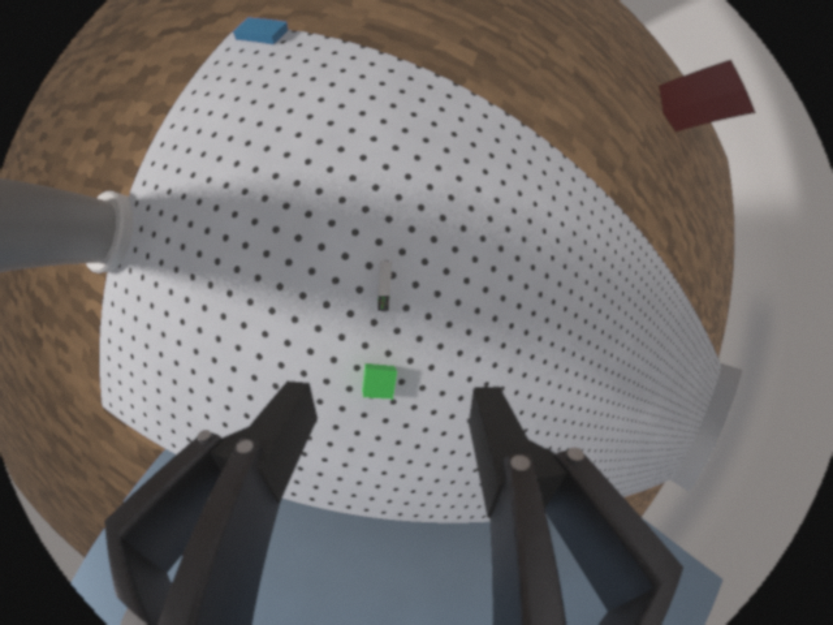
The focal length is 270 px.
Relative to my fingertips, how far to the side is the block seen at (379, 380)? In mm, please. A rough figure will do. Approximately 26 mm left.
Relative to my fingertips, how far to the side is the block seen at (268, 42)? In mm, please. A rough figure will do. Approximately 160 mm left.
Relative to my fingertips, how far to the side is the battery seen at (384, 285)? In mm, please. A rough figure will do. Approximately 20 mm left.
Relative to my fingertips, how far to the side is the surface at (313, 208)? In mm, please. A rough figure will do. Approximately 85 mm left.
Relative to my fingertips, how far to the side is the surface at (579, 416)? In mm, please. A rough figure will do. Approximately 252 mm right.
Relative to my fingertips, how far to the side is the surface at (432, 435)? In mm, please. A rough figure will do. Approximately 25 mm right.
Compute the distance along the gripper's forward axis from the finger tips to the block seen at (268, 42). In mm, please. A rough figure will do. 179 mm or so.
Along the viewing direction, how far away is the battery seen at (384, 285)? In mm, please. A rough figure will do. About 234 mm from the camera.
